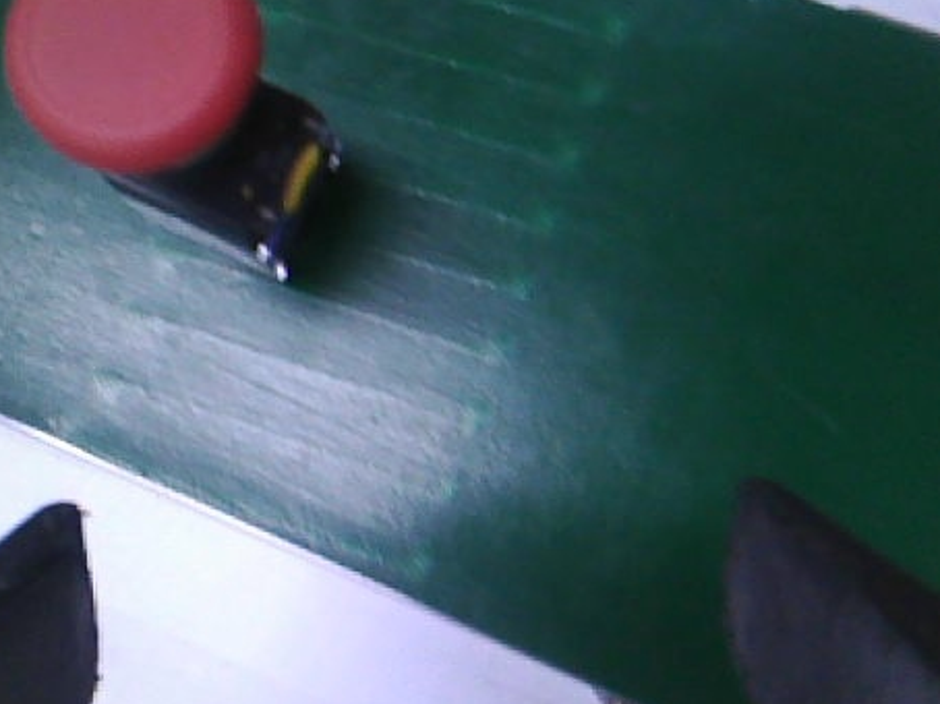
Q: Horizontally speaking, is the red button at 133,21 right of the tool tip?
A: No
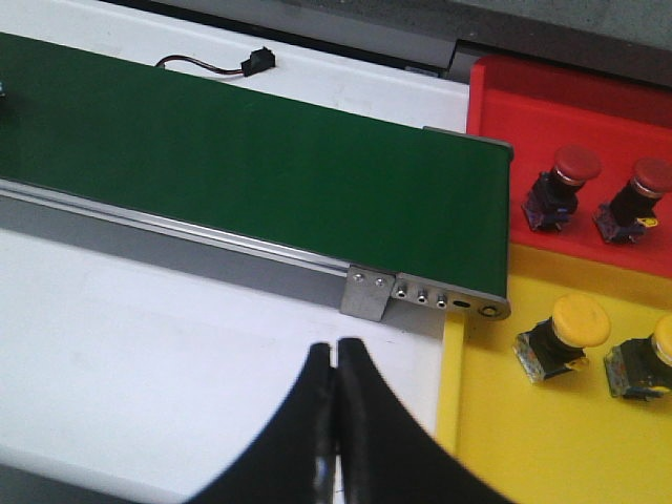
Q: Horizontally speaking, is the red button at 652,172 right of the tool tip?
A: Yes
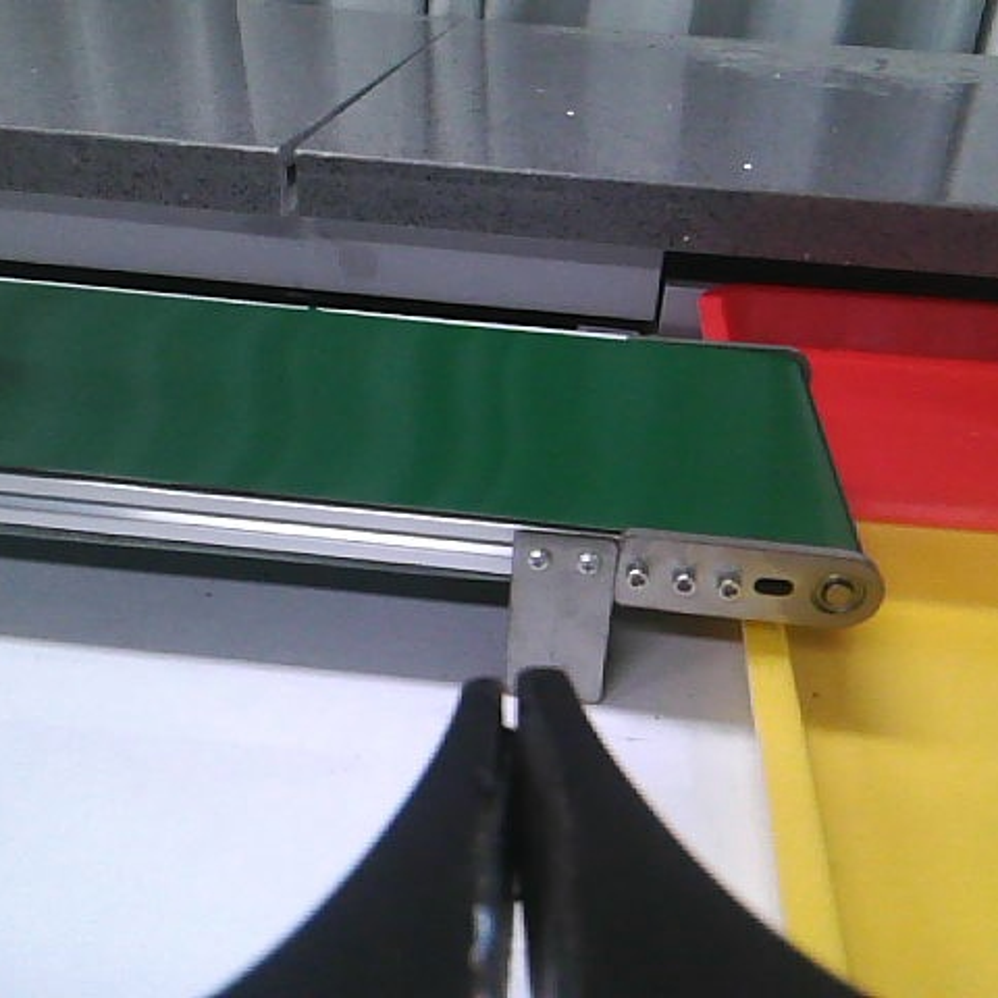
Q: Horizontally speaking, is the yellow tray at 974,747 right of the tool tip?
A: Yes
